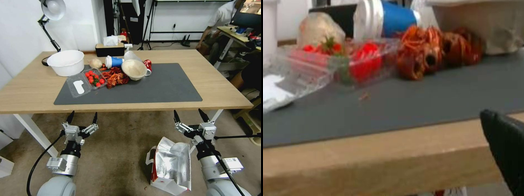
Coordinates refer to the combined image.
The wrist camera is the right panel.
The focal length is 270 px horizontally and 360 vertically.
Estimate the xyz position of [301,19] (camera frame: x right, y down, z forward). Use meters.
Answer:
(-0.249, -0.161, 0.715)

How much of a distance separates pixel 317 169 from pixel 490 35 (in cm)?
32.2

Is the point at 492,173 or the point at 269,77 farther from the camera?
the point at 269,77

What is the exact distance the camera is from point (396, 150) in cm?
17.2

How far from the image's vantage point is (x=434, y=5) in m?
0.447

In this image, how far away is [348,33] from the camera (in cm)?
67.7

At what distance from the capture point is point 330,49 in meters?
0.369

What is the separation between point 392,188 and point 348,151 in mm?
32

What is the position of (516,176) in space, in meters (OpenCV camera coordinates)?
(0.042, 0.021, 0.101)

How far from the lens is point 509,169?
0.344 ft

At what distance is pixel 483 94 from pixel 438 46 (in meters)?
0.089

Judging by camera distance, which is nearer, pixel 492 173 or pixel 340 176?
pixel 340 176

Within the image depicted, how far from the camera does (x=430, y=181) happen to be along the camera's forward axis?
6.82 inches

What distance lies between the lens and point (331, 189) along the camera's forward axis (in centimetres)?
15.8

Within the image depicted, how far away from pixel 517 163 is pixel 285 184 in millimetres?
119

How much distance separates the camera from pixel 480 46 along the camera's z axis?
0.399m

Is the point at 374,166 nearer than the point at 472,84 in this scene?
Yes
